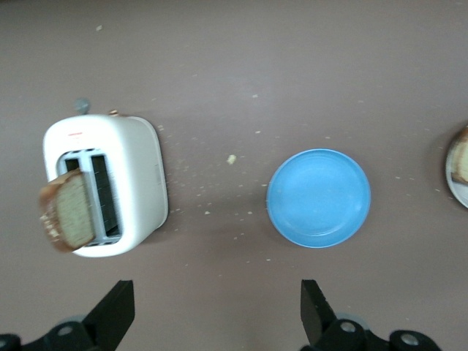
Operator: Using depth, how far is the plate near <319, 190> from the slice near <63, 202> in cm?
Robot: 44cm
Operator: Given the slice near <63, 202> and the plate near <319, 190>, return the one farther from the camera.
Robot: The plate
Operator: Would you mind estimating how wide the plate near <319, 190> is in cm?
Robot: 20cm
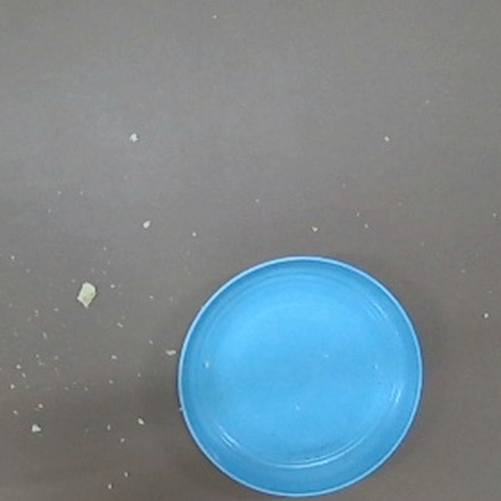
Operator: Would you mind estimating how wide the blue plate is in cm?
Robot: 20cm
